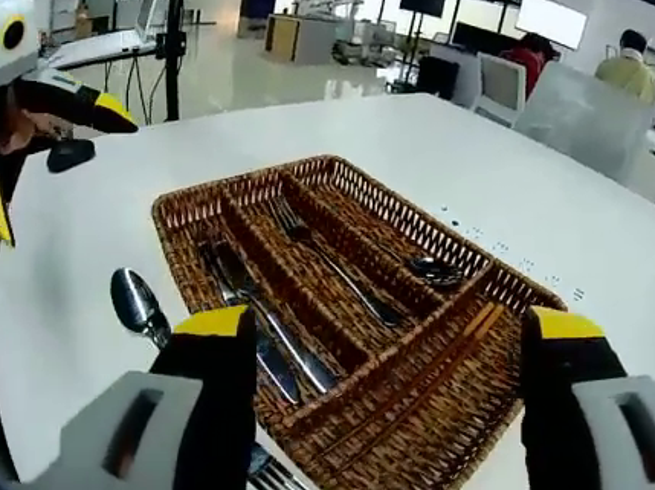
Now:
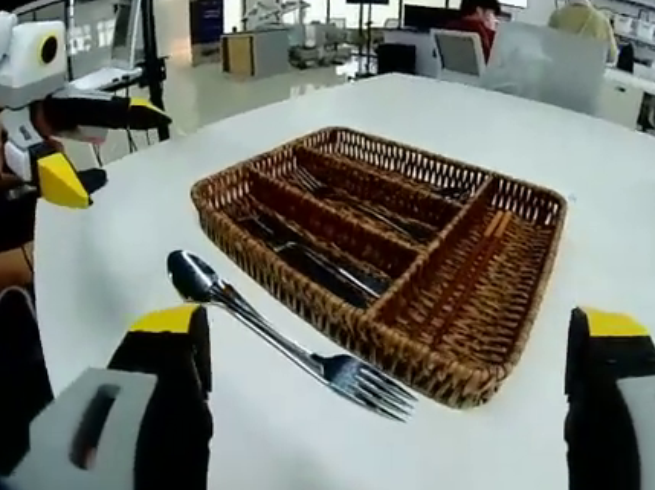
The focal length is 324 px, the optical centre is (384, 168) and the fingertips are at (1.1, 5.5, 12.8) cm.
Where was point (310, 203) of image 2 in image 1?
[270, 255]
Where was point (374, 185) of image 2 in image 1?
[353, 243]
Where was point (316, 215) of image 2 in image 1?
[275, 269]
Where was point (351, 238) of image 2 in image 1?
[305, 311]
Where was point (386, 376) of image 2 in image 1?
[294, 475]
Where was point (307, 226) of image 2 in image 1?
[267, 275]
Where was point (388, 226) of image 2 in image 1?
[355, 298]
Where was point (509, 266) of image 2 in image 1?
[478, 377]
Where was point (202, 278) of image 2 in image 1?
[138, 308]
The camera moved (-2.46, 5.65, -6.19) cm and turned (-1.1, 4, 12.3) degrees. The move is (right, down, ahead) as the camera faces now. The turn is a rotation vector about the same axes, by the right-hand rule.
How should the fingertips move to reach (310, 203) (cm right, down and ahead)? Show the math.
In image 1: (270, 255)
Lens distortion: too large to triangulate
Depth by eye ≈ 31.9 cm
Right of the camera = (x - centre x) × depth / focal length = (310 - 384) × 31.9 / 324 = -7.3 cm
Down from the camera = (y - centre y) × depth / focal length = (203 - 168) × 31.9 / 324 = 3.4 cm
From the fingertips = (right, down, depth) - fingertips = (-7.3, 3.4, 31.9) - (1.1, 5.5, 12.8) = (-8.4, -2.1, 19.1) cm
Between the fingers? no
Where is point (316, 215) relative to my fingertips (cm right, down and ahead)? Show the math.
In image 1: (275, 269)
Lens distortion: too large to triangulate
Depth by eye ≈ 32.1 cm
Right of the camera ≈ -6.8 cm
Down from the camera ≈ 4.8 cm
From the fingertips = (right, down, depth) - fingertips = (-6.8, 4.8, 32.1) - (1.1, 5.5, 12.8) = (-7.9, -0.7, 19.3) cm
Between the fingers? no
